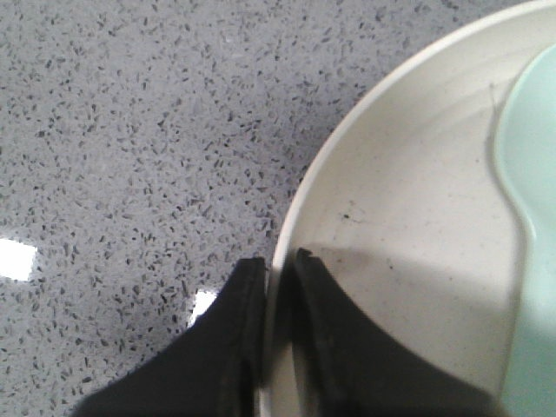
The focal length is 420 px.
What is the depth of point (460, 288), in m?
0.137
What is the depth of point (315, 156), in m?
0.147
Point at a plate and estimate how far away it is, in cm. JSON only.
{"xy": [400, 204], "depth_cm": 14.1}
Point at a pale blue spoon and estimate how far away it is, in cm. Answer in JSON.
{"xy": [526, 135], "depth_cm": 13.6}
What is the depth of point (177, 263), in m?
0.150
